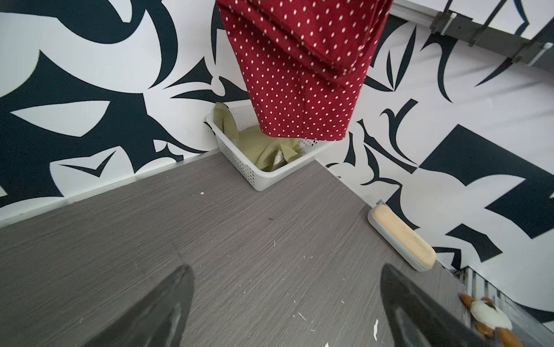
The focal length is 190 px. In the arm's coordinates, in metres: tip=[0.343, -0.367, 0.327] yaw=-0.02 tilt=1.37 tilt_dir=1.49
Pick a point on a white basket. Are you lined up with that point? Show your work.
White basket: at (260, 178)
Going straight down, the gripper lands: below the picture
Offset right in the picture ≈ 0.009 m
Offset up in the picture ≈ 0.307 m
Picture right, in the arm's axes = (cos(yaw), sin(yaw)) = (cos(-0.02), sin(-0.02)) = (1.000, -0.020)
Picture up, in the arm's axes = (-sin(yaw), cos(yaw)) = (0.020, 1.000)
Move = offset right * picture right + offset up * picture up = 0.009 * (1.000, -0.020) + 0.307 * (0.020, 1.000) = (0.015, 0.307) m
Target = tip + move = (0.343, -0.367) + (0.015, 0.307) = (0.358, -0.060) m
Length of the move = sqrt(0.015^2 + 0.307^2) = 0.307 m
Lined up (within 0.02 m)? 0.307 >= 0.02, so no
